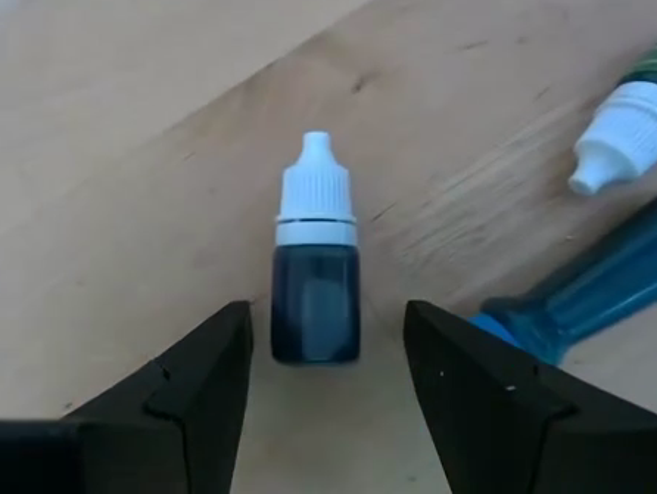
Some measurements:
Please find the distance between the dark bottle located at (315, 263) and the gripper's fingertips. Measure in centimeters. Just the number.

1.9

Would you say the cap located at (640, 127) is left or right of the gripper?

right

